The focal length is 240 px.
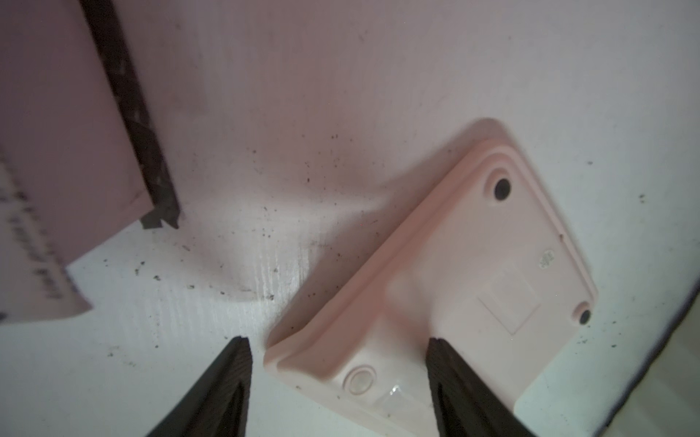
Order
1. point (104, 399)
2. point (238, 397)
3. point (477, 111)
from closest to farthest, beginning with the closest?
point (238, 397) → point (477, 111) → point (104, 399)

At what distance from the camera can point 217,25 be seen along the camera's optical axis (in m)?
0.072

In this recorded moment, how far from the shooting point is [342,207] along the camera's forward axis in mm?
99

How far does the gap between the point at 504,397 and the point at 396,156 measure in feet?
0.422

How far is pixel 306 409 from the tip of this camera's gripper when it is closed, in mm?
82

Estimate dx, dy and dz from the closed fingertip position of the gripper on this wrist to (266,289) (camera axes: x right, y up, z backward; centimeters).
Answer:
(-3.8, 1.9, -1.4)

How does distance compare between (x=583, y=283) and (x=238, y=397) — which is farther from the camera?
(x=583, y=283)

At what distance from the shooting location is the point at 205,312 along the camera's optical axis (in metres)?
0.109

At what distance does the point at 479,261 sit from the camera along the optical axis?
102mm

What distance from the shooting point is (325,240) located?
10.4 centimetres

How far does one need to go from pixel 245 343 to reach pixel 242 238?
3.6 centimetres

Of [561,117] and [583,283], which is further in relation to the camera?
[583,283]

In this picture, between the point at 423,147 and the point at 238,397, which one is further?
the point at 423,147

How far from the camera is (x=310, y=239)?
103mm

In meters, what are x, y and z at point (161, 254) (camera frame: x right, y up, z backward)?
(-0.074, -0.015, -0.096)

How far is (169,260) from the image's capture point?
3.83 inches

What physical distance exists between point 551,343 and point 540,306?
26 mm

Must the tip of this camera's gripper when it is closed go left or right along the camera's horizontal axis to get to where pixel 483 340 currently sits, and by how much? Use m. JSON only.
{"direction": "right", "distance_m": 0.060}

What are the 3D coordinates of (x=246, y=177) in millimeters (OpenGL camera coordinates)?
(-39, 13, -89)

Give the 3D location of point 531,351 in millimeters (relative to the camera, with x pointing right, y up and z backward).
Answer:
(91, -65, -124)

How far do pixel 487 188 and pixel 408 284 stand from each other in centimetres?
4.7

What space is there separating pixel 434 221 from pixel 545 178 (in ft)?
0.184

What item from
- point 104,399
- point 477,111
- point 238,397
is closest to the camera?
point 238,397

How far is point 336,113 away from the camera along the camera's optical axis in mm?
85

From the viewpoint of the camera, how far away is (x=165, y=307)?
0.105 meters

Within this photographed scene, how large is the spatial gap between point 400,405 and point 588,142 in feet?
0.427

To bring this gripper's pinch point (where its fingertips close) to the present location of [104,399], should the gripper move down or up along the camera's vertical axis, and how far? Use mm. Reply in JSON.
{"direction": "down", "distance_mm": 33}
